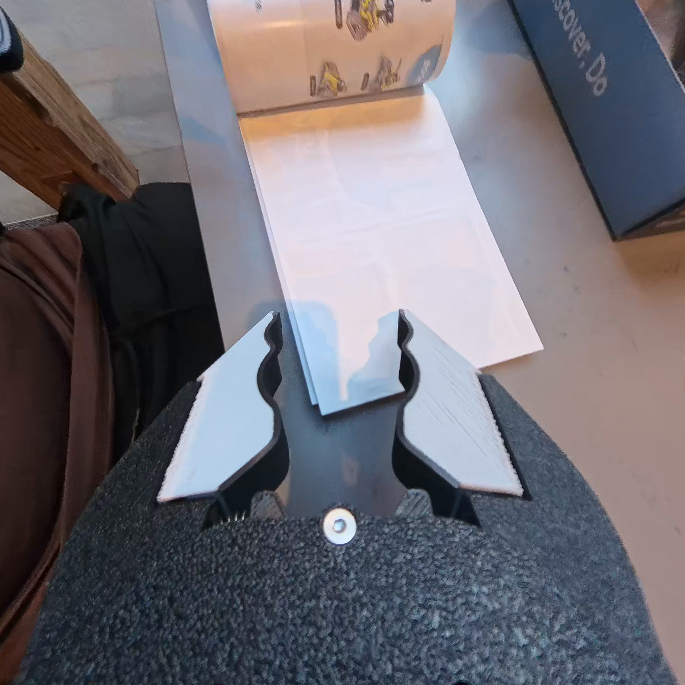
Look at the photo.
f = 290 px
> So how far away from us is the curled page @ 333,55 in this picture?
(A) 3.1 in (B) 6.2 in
B
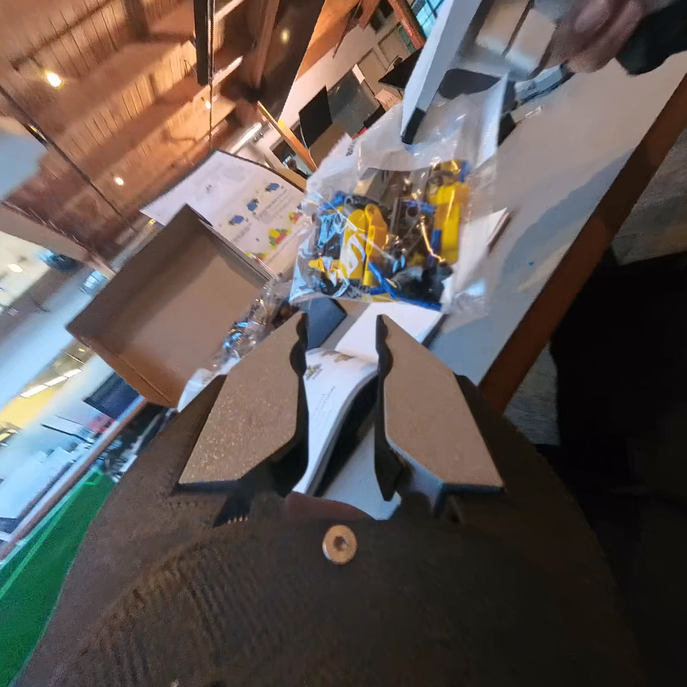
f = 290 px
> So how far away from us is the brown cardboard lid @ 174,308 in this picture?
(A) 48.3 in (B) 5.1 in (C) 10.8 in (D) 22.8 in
D
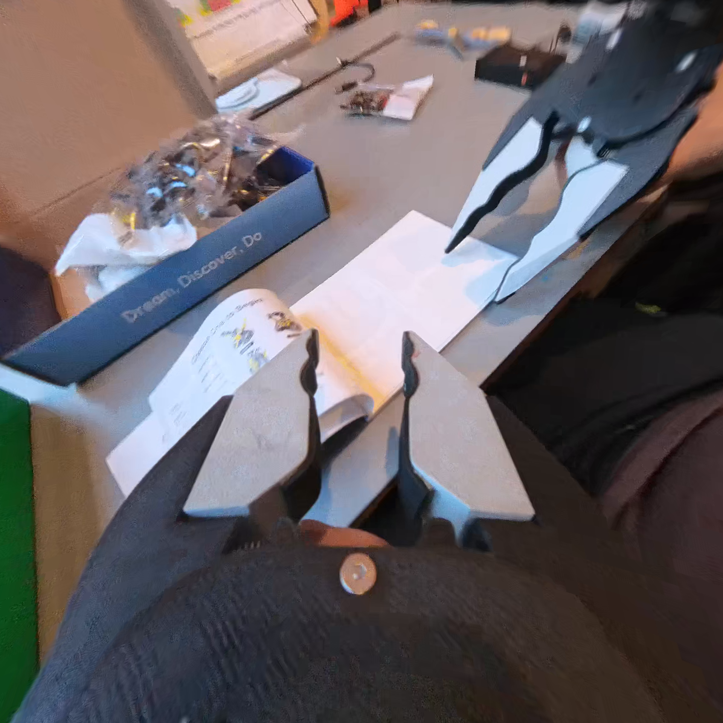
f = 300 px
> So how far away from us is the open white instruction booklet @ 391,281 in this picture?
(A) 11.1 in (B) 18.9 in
A
